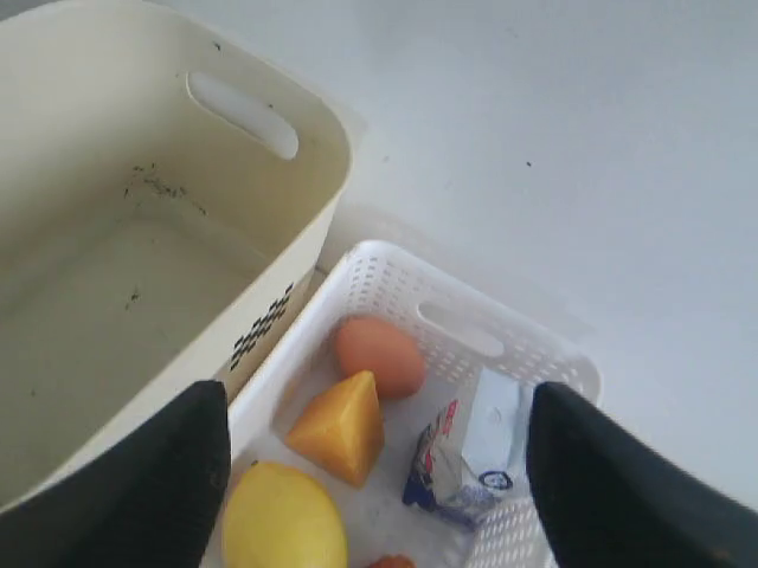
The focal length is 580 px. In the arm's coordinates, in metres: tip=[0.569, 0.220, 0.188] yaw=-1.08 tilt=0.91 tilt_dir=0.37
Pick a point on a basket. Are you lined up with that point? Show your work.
Basket: pixel (464, 331)
Where the gripper would land if it went straight down: (312, 529)
Gap right in the picture ~ 0.080 m
Gap up in the picture ~ 0.105 m
Picture right, in the arm's axes = (cos(yaw), sin(yaw)) = (cos(-1.08), sin(-1.08)) = (0.471, -0.882)
Picture up, in the arm's axes = (-sin(yaw), cos(yaw)) = (0.882, 0.471)
Move = gap right * picture right + gap up * picture up = 0.080 * (0.471, -0.882) + 0.105 * (0.882, 0.471) = (0.130, -0.021) m
New position = tip + move = (0.569, 0.220) + (0.130, -0.021) = (0.699, 0.199) m
Distance to move = sqrt(0.130**2 + (-0.021)**2) = 0.132 m
Lined up (within 0.02 m)? 0.132 >= 0.02, so no
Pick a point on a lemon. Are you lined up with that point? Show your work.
Lemon: pixel (282, 521)
Where the gripper would land if it went straight down: (312, 529)
Gap right in the picture ~ -0.014 m
Gap up in the picture ~ 0.003 m
Picture right, in the arm's axes = (cos(yaw), sin(yaw)) = (cos(-1.08), sin(-1.08)) = (0.471, -0.882)
Picture up, in the arm's axes = (-sin(yaw), cos(yaw)) = (0.882, 0.471)
Move = gap right * picture right + gap up * picture up = -0.014 * (0.471, -0.882) + 0.003 * (0.882, 0.471) = (-0.004, 0.014) m
New position = tip + move = (0.569, 0.220) + (-0.004, 0.014) = (0.565, 0.234) m
Distance to move = sqrt((-0.004)**2 + 0.014**2) = 0.015 m
Lined up (within 0.02 m)? 0.015 < 0.02, so yes
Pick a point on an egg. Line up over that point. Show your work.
Egg: pixel (370, 343)
Where the gripper would land if it went straight down: (312, 529)
Gap right in the picture ~ 0.027 m
Gap up in the picture ~ 0.100 m
Picture right, in the arm's axes = (cos(yaw), sin(yaw)) = (cos(-1.08), sin(-1.08)) = (0.471, -0.882)
Picture up, in the arm's axes = (-sin(yaw), cos(yaw)) = (0.882, 0.471)
Move = gap right * picture right + gap up * picture up = 0.027 * (0.471, -0.882) + 0.100 * (0.882, 0.471) = (0.101, 0.023) m
New position = tip + move = (0.569, 0.220) + (0.101, 0.023) = (0.670, 0.243) m
Distance to move = sqrt(0.101**2 + 0.023**2) = 0.104 m
Lined up to begin with (within 0.02 m)? 0.104 >= 0.02, so no
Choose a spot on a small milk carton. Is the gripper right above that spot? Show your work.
Small milk carton: pixel (469, 462)
Where the gripper would land if it went straight down: (312, 529)
Gap right in the picture ~ 0.059 m
Gap up in the picture ~ 0.022 m
Picture right, in the arm's axes = (cos(yaw), sin(yaw)) = (cos(-1.08), sin(-1.08)) = (0.471, -0.882)
Picture up, in the arm's axes = (-sin(yaw), cos(yaw)) = (0.882, 0.471)
Move = gap right * picture right + gap up * picture up = 0.059 * (0.471, -0.882) + 0.022 * (0.882, 0.471) = (0.047, -0.042) m
New position = tip + move = (0.569, 0.220) + (0.047, -0.042) = (0.616, 0.178) m
Distance to move = sqrt(0.047**2 + (-0.042)**2) = 0.063 m
Lined up (within 0.02 m)? 0.063 >= 0.02, so no
